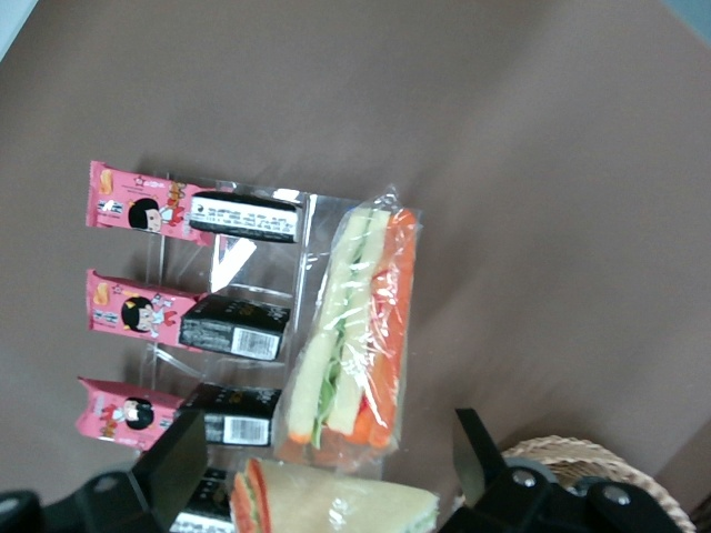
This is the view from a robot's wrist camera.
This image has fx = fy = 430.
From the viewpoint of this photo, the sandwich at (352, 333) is 9 in away.
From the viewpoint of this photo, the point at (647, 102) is 16 in away.
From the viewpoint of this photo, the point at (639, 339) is 18 in away.
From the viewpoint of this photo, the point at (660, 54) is 16 in away.
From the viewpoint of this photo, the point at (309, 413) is 8 in away.
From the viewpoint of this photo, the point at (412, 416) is 18 in away.
